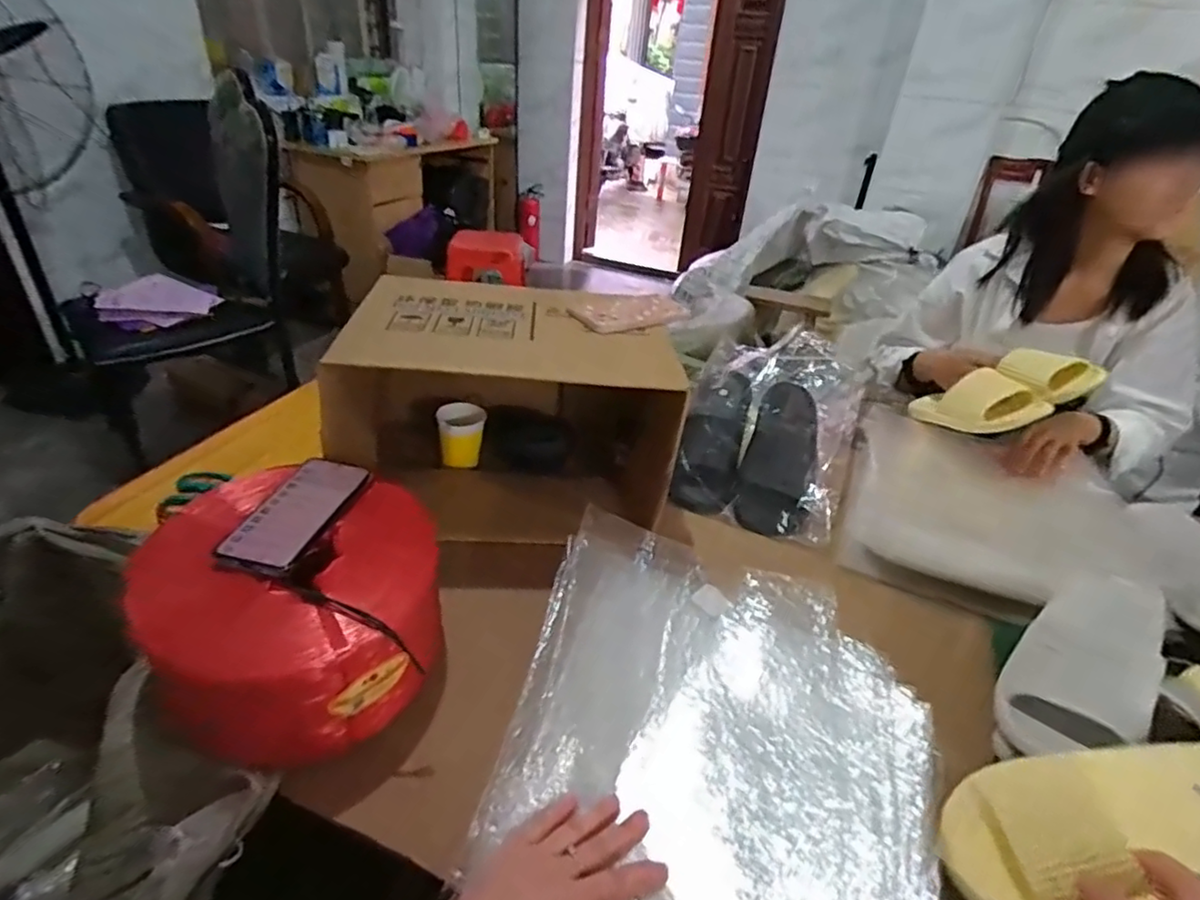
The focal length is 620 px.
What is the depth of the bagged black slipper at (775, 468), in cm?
92.8
